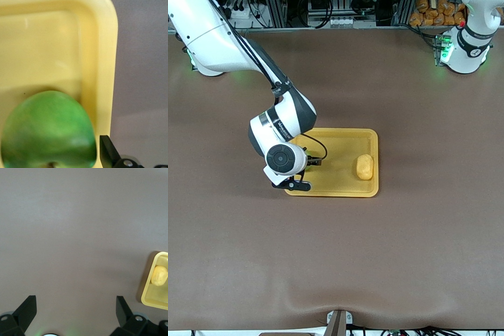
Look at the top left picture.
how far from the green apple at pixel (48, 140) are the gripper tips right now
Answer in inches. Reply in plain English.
The gap is 1.7 inches.

